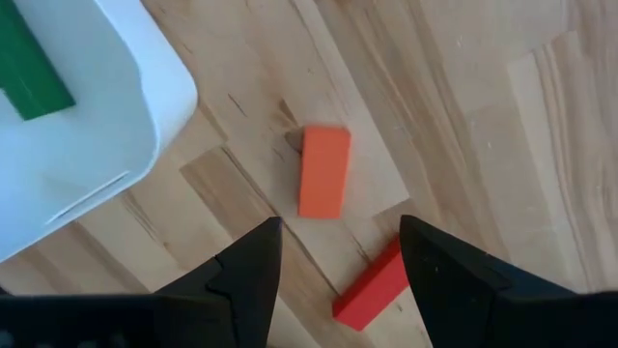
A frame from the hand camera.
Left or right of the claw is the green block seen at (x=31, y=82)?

left

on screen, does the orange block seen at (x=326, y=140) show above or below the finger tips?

above

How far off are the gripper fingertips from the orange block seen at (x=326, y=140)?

0.095 metres

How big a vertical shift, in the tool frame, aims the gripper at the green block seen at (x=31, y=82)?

0.043 metres up

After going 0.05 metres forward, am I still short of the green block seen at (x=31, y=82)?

yes

